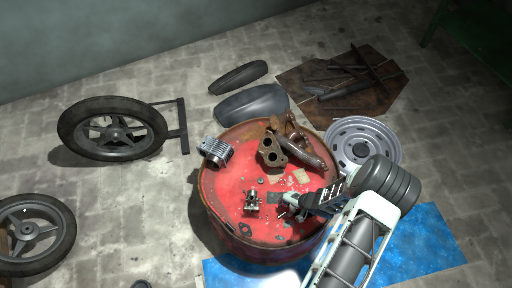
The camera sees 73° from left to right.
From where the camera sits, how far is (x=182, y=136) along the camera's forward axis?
183.6 cm

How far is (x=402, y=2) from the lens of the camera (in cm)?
243.7

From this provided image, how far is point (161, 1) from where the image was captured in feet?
6.351

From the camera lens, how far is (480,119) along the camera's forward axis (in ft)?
6.229

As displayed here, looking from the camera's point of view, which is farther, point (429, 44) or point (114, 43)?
point (429, 44)

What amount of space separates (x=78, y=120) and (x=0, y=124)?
85.8 centimetres

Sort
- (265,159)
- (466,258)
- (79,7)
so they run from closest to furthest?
(265,159) < (466,258) < (79,7)

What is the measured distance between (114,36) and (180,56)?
0.399m

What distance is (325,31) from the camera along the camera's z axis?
90.25 inches

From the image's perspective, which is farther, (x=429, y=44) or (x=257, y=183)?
(x=429, y=44)

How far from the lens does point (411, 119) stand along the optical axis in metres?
1.906

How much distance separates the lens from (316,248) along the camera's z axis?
5.055ft

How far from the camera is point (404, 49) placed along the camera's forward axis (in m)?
2.192

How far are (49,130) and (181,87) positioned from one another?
75.8 cm

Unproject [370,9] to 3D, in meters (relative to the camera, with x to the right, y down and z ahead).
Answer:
(0.795, -0.934, 2.403)

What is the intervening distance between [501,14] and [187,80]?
1891 millimetres

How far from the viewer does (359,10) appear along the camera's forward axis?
2.399 meters

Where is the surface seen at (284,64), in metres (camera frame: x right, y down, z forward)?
(0.176, -0.492, 2.141)

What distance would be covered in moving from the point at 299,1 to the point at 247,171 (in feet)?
4.858

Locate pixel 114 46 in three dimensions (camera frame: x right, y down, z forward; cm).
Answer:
(-82.9, -57.1, 202.7)

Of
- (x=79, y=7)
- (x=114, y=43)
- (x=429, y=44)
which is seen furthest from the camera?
(x=429, y=44)

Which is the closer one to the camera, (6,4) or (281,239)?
(281,239)

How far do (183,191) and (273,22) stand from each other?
1.328 m
